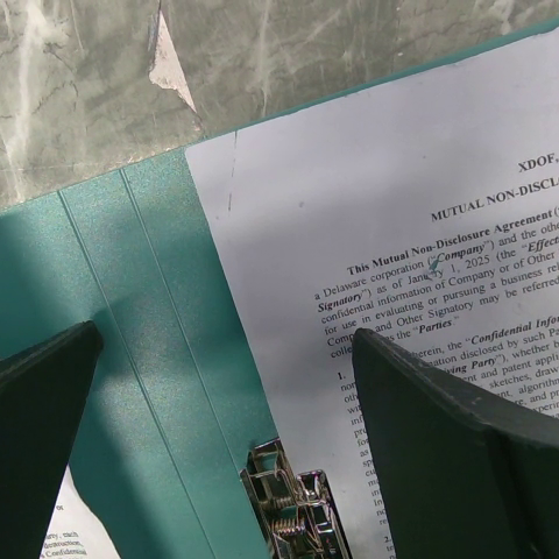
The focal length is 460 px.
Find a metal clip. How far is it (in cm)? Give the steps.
Position in the image: (295, 512)
Edges: (258, 520), (331, 491)
Span in pixels = √((331 - 258)² + (520 - 491)²) = 79 px
Real span ≈ 2.9 cm
Distance = focal length × real span / span in pixels = 460 × 2.9 / 79 = 16.9 cm
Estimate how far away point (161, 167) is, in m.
0.138
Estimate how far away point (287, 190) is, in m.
0.139
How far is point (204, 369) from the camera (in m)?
0.153
